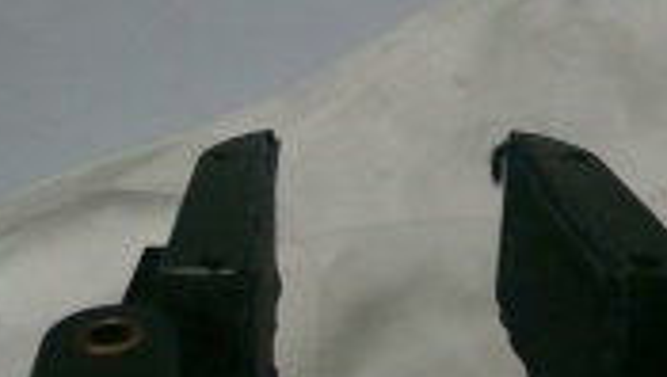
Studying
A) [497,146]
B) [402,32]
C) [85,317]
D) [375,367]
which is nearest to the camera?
[85,317]

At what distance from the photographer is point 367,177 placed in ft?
0.561

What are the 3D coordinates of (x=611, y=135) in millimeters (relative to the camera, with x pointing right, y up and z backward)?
(58, 11, -174)

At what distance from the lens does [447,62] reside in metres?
0.187

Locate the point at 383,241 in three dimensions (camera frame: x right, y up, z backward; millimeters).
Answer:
(10, -10, -163)

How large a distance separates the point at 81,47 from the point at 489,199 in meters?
0.103

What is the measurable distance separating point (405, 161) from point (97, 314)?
0.108 m

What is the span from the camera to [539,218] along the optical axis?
0.089 metres

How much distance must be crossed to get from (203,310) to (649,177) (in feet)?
0.398

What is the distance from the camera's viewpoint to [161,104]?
0.608 feet

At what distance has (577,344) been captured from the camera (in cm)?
7.9

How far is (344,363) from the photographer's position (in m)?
0.150

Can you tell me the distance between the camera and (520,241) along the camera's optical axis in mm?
96

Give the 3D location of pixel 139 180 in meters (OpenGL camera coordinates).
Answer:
(-0.041, 0.002, -0.173)

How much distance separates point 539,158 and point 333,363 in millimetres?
69

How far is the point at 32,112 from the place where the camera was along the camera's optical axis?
187 mm

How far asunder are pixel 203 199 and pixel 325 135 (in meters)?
0.092

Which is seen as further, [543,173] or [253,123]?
[253,123]

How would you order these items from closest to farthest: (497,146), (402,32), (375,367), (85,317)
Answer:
(85,317) < (375,367) < (497,146) < (402,32)

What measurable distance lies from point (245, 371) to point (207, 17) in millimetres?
139

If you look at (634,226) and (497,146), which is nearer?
(634,226)

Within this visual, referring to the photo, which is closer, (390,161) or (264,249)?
(264,249)

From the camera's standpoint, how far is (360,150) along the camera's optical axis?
17.5 centimetres
